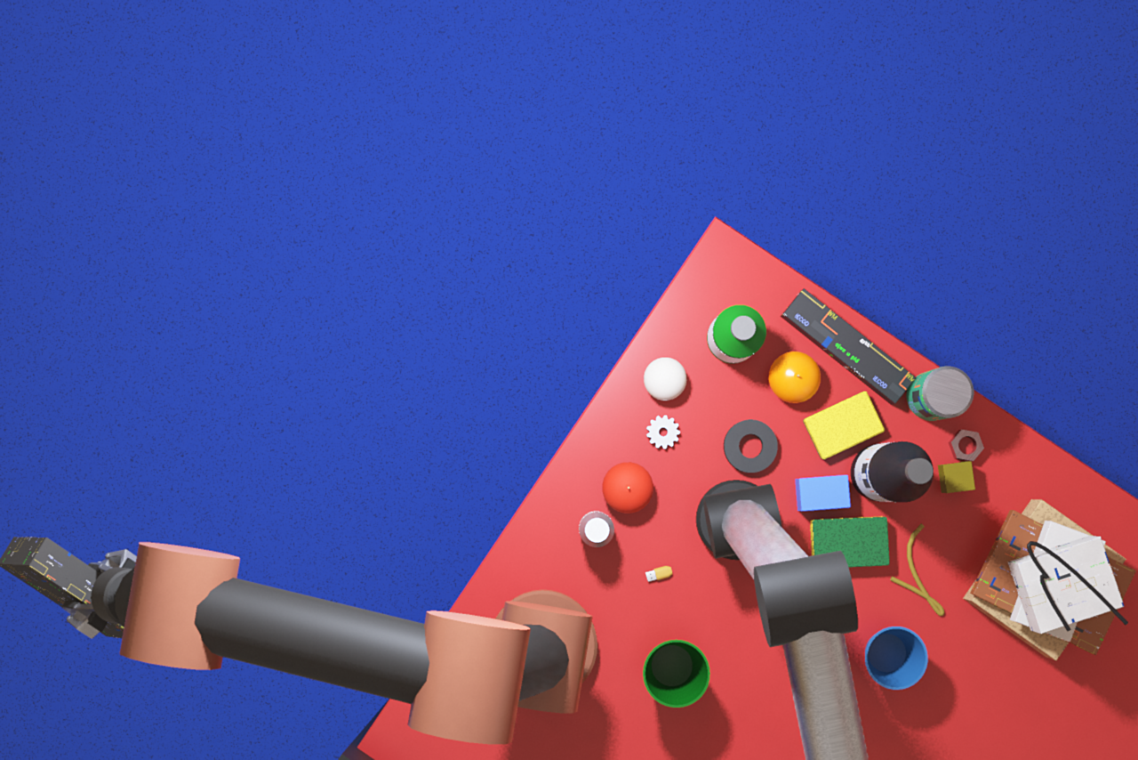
Which object lies further away from the lens, the spot at (199, 586) or the bottle at pixel (596, 529)?
Answer: The bottle at pixel (596, 529)
Which object lies further away from the lens, the spot at (95, 643) or the sponge at pixel (843, 425)?
Answer: The spot at (95, 643)
Which object lies further away from the lens, the spot at (460, 26) or the box at pixel (848, 346)?
Answer: The spot at (460, 26)
Guess how far the cup at pixel (676, 673) is from the lens.
Answer: 251 cm
Work out how far the spot at (825, 446) is from the camera's viewpoint.
Answer: 250 cm
Can you tell how far the spot at (941, 710) is from the camera?
Answer: 251 cm
How far is the cup at pixel (676, 673) from the spot at (460, 26)?
Answer: 127 cm
